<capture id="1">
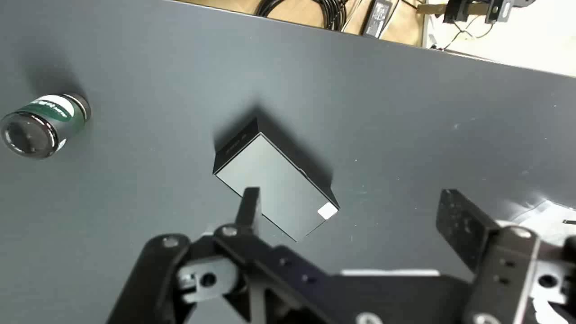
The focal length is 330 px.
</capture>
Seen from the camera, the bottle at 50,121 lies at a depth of 0.41 m.
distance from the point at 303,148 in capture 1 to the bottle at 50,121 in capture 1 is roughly 0.37 m
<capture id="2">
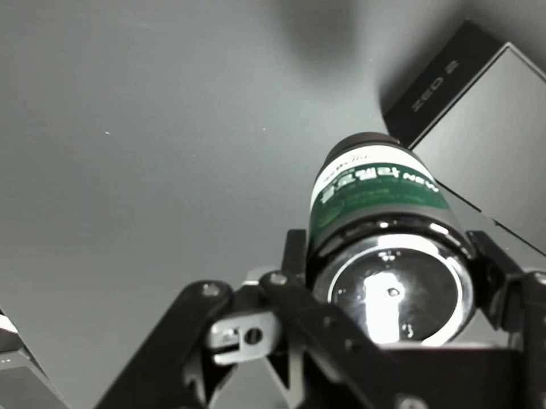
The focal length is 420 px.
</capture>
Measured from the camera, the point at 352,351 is 0.08 m away.
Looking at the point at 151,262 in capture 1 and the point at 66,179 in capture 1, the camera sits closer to the point at 151,262 in capture 1.
